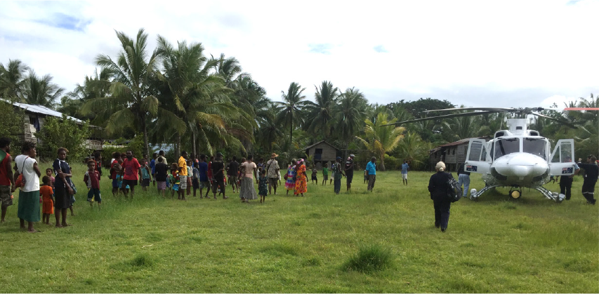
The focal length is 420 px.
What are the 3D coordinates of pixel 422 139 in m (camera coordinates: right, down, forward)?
(14.96, -0.93, 50.59)

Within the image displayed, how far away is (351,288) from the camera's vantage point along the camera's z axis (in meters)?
4.65

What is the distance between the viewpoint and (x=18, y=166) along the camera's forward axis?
7.08m

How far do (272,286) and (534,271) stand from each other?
339 cm

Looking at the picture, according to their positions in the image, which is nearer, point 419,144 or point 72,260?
point 72,260

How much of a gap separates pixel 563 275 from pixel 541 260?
747 millimetres

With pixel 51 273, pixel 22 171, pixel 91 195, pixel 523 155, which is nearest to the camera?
pixel 51 273

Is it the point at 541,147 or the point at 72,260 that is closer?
the point at 72,260

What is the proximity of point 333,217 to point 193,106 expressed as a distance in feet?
43.9

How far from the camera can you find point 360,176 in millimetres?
31500

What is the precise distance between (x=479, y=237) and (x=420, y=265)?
2404 millimetres

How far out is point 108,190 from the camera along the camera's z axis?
1412 cm

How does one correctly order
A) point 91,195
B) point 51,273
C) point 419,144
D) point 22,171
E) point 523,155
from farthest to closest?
point 419,144, point 523,155, point 91,195, point 22,171, point 51,273

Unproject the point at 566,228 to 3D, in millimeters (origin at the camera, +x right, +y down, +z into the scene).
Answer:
(5144, 1574, 7984)

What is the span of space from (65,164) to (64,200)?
2.36ft

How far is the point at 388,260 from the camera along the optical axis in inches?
212

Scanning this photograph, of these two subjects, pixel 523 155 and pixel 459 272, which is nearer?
pixel 459 272

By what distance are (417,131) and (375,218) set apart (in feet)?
141

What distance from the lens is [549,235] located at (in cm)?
732

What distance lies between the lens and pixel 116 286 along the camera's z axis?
463 centimetres

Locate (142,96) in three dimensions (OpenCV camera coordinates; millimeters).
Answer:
(-7489, -2390, 19797)

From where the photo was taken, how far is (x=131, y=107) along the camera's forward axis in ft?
63.8

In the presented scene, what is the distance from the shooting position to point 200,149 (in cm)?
2623
